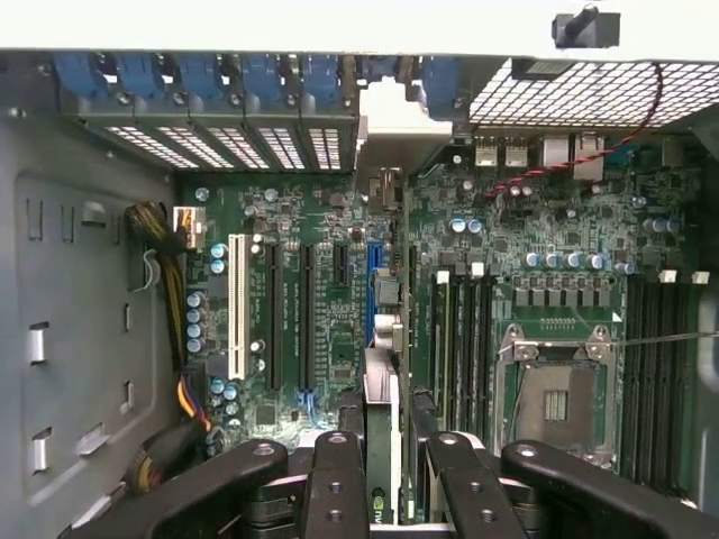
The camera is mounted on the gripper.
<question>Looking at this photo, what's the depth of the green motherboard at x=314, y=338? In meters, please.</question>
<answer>Roughly 0.270 m from the viewpoint.</answer>
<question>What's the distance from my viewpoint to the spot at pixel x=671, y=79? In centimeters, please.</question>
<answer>Roughly 16.2 cm from the viewpoint.</answer>
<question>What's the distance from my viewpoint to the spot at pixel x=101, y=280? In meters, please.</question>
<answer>It's 0.192 m away.</answer>
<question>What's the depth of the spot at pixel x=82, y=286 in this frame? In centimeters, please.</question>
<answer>I'd estimate 17.8 cm.</answer>
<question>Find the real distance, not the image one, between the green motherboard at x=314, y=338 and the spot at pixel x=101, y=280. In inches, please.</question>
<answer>Best guess: 4.8 in.</answer>
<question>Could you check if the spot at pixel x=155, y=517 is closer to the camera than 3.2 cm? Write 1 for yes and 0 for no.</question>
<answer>0</answer>
